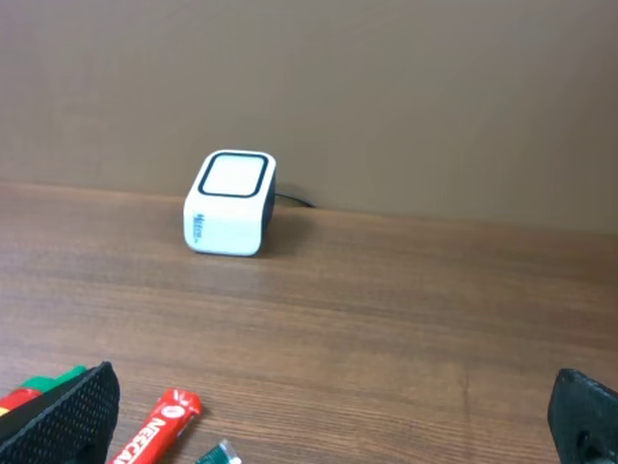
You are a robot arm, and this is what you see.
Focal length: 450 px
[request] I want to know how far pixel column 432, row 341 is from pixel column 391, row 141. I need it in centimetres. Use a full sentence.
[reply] Going straight from pixel column 432, row 341 to pixel column 391, row 141 covers 29.2 centimetres.
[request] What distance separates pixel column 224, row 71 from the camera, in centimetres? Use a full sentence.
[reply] Seen from the camera, pixel column 224, row 71 lies at a depth of 58.3 centimetres.
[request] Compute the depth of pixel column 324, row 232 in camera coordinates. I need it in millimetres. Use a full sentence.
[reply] Seen from the camera, pixel column 324, row 232 lies at a depth of 577 millimetres.
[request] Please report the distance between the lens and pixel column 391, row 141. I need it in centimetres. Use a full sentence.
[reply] Pixel column 391, row 141 appears at a camera distance of 58.6 centimetres.
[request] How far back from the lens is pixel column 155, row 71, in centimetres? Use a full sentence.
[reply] From where the picture was taken, pixel column 155, row 71 is about 59.9 centimetres away.
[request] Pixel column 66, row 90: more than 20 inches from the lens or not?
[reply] Yes.
